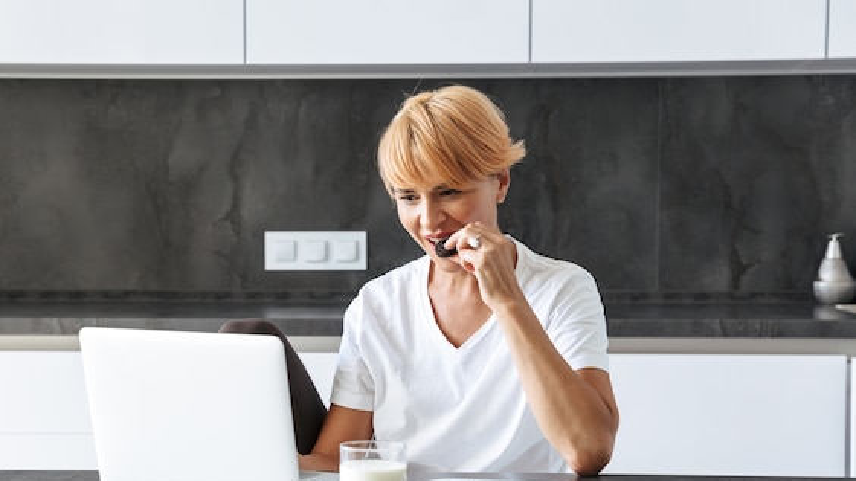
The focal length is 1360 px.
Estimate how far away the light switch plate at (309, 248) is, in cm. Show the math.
Opposite edges: (264, 250), (367, 250)
Actual size ≈ 28.1 cm
Size in the image = 367 − 264 = 103 px
Depth = focal length × actual size / size in the image = 1360 × 28.1 / 103 = 371.0 cm
